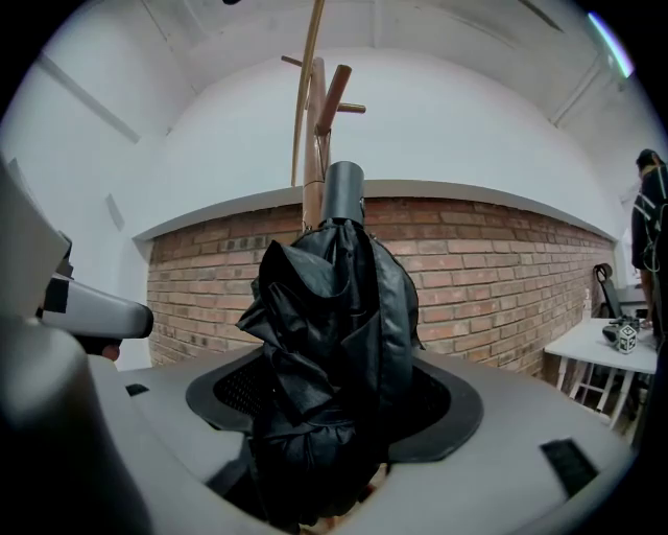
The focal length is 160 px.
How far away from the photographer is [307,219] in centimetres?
14.4

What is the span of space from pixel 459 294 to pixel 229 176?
935 mm

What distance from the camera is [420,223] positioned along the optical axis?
1.712 ft

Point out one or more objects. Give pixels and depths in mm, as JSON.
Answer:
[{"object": "bundled umbrella", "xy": [329, 313], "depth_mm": 77}]

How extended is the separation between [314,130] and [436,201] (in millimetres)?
574

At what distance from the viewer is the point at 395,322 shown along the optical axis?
0.223 feet

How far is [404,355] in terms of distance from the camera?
0.211ft

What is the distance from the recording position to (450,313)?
0.456 meters

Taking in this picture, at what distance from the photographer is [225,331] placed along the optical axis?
0.522m

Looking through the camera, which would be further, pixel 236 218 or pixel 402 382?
pixel 236 218

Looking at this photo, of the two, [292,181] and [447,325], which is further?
[447,325]

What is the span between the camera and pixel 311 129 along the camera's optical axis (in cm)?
15.9

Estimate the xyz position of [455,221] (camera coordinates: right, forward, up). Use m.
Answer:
(0.472, 0.510, 0.176)

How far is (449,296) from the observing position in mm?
467

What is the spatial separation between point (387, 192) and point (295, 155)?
0.998 ft

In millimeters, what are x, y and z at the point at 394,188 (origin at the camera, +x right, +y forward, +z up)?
(188, 447, 243)

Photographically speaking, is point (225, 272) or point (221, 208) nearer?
point (221, 208)

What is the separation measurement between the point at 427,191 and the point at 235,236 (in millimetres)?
744
